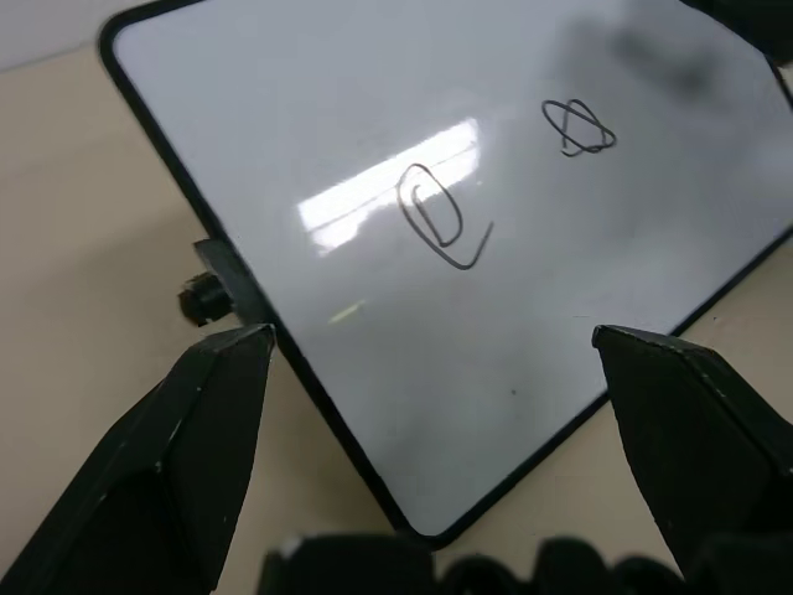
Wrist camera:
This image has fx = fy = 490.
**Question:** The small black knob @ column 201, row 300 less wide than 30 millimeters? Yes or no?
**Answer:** yes

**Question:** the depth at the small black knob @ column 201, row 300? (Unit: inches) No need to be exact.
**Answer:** 5 inches

